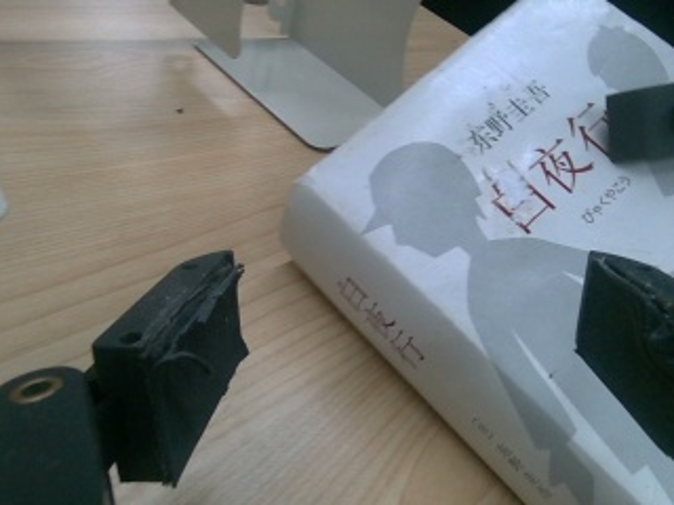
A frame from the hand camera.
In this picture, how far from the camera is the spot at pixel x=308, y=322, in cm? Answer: ~17.9 centimetres.
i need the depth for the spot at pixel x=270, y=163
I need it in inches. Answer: ~9.6 inches.
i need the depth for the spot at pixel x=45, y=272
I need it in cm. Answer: ~16.3 centimetres.
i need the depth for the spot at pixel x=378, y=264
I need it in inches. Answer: ~6.3 inches.
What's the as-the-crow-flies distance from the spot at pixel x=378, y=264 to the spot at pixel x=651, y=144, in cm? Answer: ~10.1 centimetres.
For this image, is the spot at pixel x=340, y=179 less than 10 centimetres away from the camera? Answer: No.
